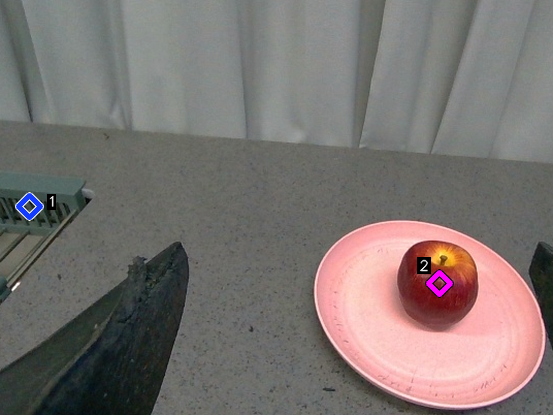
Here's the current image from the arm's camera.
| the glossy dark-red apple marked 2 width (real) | 0.074 m |
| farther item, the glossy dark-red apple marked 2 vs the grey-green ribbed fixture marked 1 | the grey-green ribbed fixture |
